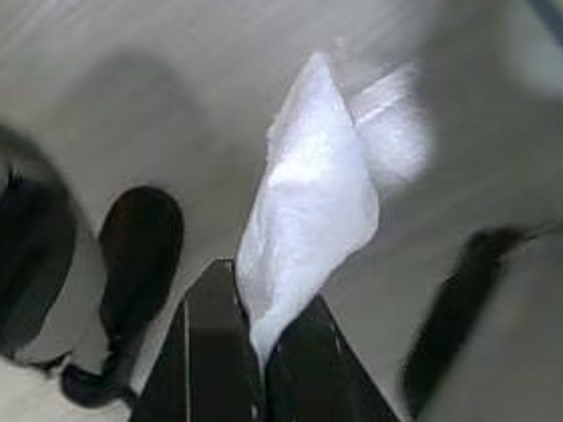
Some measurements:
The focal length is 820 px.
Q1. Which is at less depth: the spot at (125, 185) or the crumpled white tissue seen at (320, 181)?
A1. I'd say the crumpled white tissue seen at (320, 181).

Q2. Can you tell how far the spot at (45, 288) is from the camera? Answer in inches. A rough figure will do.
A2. Somewhere near 13 in.

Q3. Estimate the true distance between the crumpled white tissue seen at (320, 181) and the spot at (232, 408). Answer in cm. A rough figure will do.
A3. Around 2 cm.

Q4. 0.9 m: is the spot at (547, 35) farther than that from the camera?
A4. no

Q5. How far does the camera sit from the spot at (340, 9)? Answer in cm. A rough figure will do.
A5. About 59 cm.

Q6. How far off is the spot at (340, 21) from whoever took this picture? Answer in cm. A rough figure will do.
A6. About 59 cm.

